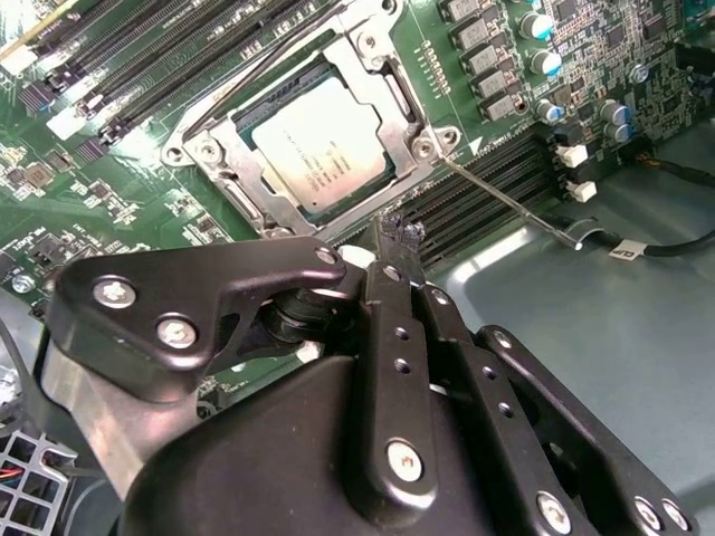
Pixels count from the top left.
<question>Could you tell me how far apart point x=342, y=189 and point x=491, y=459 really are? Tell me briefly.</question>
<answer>Best guess: 0.123 m.</answer>
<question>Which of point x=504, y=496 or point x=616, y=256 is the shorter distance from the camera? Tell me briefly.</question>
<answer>Point x=504, y=496 is in front.</answer>
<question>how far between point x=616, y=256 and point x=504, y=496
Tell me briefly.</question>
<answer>roughly 0.148 m</answer>
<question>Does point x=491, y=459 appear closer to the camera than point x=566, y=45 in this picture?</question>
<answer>Yes</answer>
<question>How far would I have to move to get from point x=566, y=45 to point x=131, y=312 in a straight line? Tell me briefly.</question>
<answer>I'd say 0.181 m.</answer>
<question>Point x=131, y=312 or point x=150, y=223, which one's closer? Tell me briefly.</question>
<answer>That would be point x=131, y=312.</answer>
